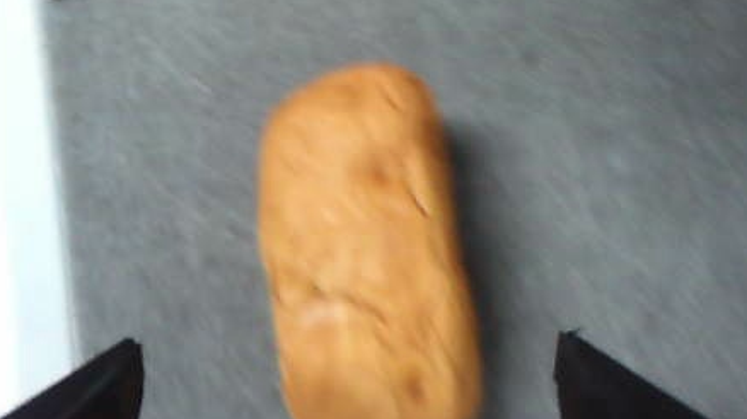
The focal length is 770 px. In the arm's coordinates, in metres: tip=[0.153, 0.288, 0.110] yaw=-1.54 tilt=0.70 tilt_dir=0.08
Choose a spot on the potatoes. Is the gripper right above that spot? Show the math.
Potatoes: at (370, 259)
Where the gripper would land: (358, 382)
Error right in the image ≈ 0.003 m
Error up in the image ≈ 0.026 m
Image right, in the arm's axes = (cos(yaw), sin(yaw)) = (cos(-1.54), sin(-1.54)) = (0.031, -1.000)
Image up, in the arm's axes = (-sin(yaw), cos(yaw)) = (1.000, 0.031)
Move = error right · image right + error up · image up = 0.003 · (0.031, -1.000) + 0.026 · (1.000, 0.031) = (0.026, -0.002) m
Goal = tip + move = (0.153, 0.288) + (0.026, -0.002) = (0.179, 0.286) m
Length of the move = √(0.026² + (-0.002)²) = 0.026 m
Lined up (within 0.02 m)? 0.026 ≥ 0.02, so no
